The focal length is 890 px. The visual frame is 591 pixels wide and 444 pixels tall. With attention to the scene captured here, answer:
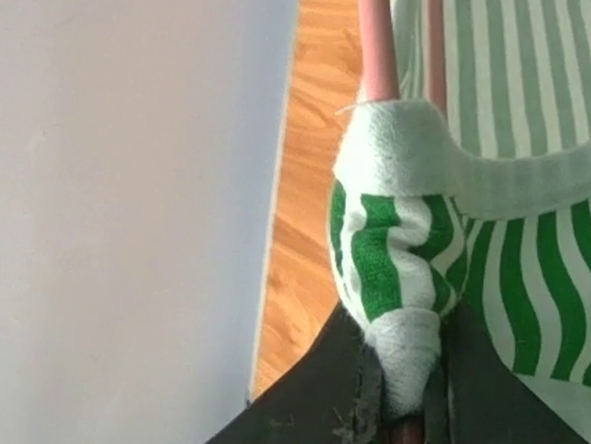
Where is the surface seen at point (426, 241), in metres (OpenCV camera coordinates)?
(0.017, 0.003, 0.114)

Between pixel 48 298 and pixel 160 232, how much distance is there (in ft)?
0.400

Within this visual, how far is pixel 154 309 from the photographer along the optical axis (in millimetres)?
944

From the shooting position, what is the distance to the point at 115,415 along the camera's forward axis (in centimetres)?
95.3

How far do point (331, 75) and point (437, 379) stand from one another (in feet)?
2.337

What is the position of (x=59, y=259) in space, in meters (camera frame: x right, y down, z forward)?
(-0.219, 0.035, 0.880)

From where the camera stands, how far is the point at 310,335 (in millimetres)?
830

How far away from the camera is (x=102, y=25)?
840 millimetres

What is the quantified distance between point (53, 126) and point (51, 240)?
0.357ft

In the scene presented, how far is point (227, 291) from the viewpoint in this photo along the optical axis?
3.216 ft

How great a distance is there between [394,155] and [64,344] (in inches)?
32.70

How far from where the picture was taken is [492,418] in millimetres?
84

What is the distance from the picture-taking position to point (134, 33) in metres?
0.857

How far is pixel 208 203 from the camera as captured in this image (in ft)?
3.090

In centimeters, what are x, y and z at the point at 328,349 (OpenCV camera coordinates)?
(0.4, 1.5, 10.6)

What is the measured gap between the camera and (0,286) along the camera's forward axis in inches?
33.84
